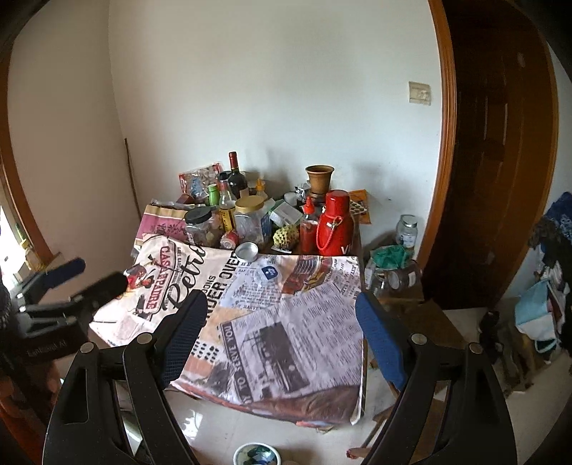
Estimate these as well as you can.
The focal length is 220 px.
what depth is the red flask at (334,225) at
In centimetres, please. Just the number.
54.5
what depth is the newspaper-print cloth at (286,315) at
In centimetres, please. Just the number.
49.0
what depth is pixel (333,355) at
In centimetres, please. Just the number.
38.9
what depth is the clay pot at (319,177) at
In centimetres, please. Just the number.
61.3
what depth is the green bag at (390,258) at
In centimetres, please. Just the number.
77.8
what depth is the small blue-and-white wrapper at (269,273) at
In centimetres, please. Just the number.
59.9
